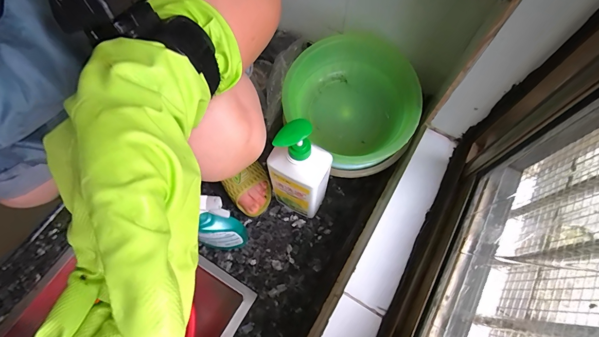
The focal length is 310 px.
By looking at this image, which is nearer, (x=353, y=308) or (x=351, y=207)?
(x=353, y=308)

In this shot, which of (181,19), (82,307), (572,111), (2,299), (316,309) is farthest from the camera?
(2,299)

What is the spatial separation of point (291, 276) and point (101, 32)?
559 millimetres

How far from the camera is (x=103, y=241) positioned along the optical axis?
11.8 cm

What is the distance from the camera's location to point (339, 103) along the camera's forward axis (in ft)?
2.279

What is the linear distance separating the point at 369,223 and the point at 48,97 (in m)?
0.536

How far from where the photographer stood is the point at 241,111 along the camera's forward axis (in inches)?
11.92

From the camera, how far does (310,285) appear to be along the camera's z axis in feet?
2.089

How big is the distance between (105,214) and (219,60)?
14.5 centimetres

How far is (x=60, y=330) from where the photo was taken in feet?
0.534

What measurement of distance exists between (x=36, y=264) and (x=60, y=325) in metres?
0.670

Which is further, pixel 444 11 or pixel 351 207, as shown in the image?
pixel 351 207

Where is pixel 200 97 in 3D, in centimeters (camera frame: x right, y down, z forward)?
(-6.3, -4.5, 19.8)

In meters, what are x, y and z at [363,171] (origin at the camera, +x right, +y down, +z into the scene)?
(0.127, 0.006, 0.620)

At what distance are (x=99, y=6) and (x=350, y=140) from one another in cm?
54.0

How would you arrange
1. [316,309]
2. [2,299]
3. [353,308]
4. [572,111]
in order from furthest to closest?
[2,299] > [316,309] > [353,308] > [572,111]

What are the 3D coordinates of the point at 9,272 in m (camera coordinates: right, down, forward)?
(-0.607, 0.218, 0.655)

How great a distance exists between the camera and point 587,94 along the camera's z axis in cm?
32.4

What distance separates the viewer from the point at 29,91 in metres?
0.202

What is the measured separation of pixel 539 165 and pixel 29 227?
157.6cm

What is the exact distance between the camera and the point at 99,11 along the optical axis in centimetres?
17.1

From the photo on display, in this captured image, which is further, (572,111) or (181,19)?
(572,111)

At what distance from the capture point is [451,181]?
21.28 inches
